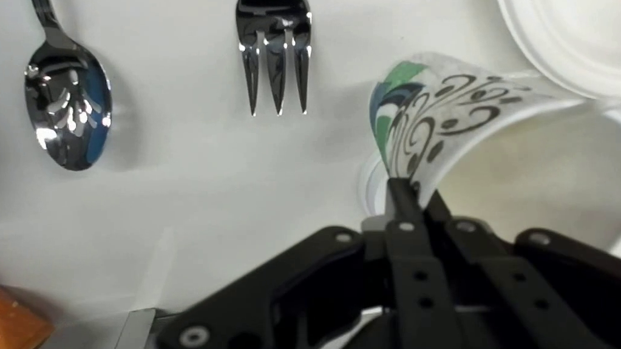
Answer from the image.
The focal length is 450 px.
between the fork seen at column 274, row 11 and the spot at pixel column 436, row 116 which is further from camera the fork seen at column 274, row 11
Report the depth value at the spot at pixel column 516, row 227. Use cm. 19.5cm
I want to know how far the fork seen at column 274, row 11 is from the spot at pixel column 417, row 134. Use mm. 125mm
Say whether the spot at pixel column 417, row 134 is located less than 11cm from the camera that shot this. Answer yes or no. no
